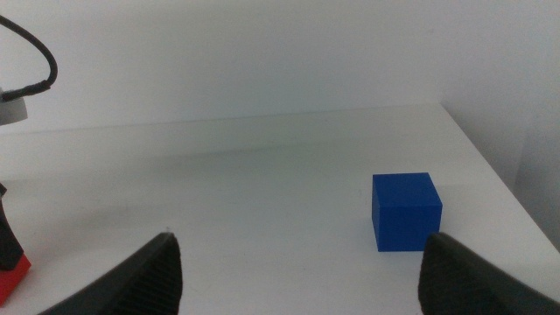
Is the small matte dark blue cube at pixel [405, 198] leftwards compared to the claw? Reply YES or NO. NO.
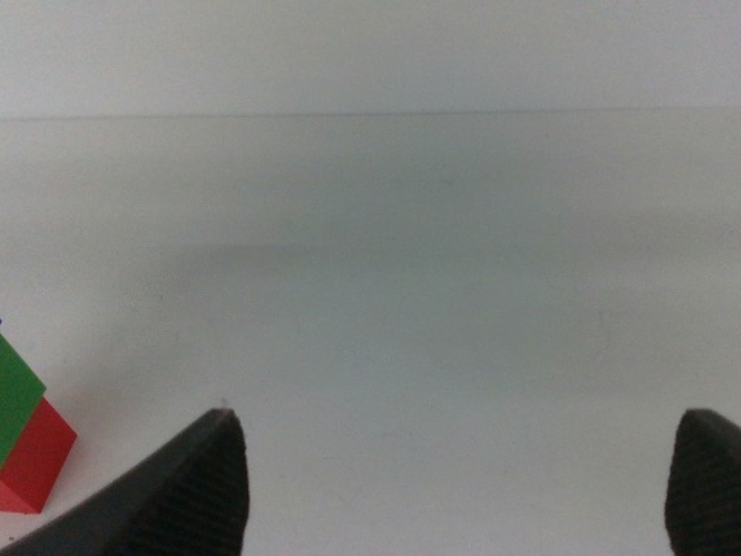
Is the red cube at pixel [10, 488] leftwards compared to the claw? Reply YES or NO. YES.
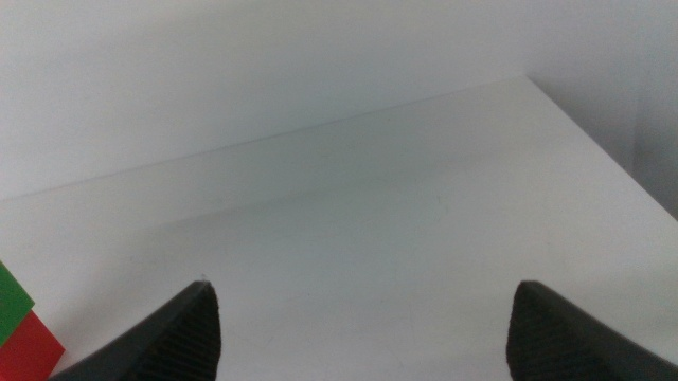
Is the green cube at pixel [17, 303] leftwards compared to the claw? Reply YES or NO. YES.
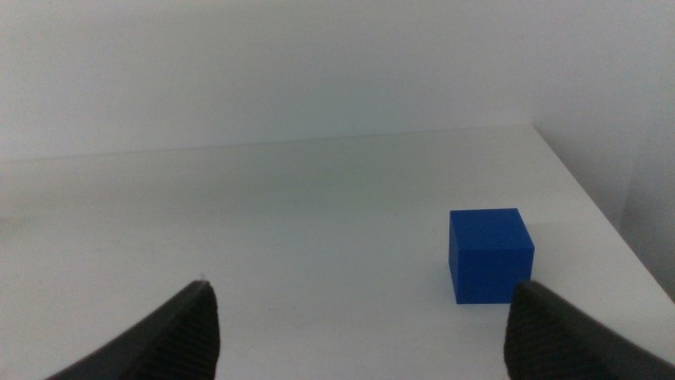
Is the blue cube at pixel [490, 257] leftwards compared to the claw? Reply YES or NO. NO.
